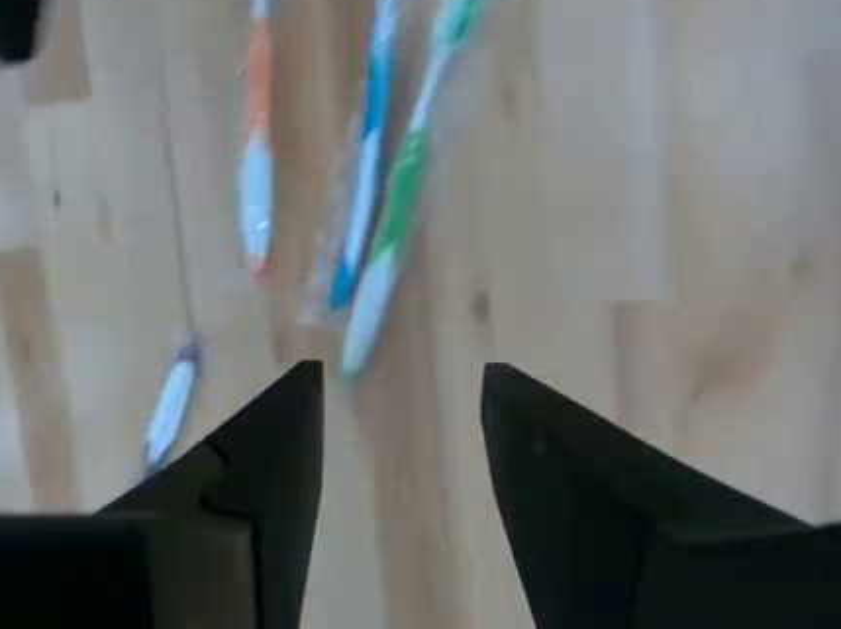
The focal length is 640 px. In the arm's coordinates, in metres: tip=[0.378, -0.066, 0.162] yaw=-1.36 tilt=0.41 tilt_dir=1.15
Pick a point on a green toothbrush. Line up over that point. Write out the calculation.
Green toothbrush: at (457, 14)
Going straight down, the gripper lands at: (502, 274)
Gap right in the picture ≈ -0.020 m
Gap up in the picture ≈ 0.103 m
Picture right, in the arm's axes = (cos(yaw), sin(yaw)) = (cos(-1.36), sin(-1.36)) = (0.209, -0.978)
Picture up, in the arm's axes = (-sin(yaw), cos(yaw)) = (0.978, 0.209)
Move = gap right × picture right + gap up × picture up = -0.020 × (0.209, -0.978) + 0.103 × (0.978, 0.209) = (0.097, 0.041) m
New position = tip + move = (0.378, -0.066) + (0.097, 0.041) = (0.475, -0.025) m
Distance to move = √(0.097² + 0.041²) = 0.105 m
Already lined up (within 0.02 m)? 0.105 ≥ 0.02, so no
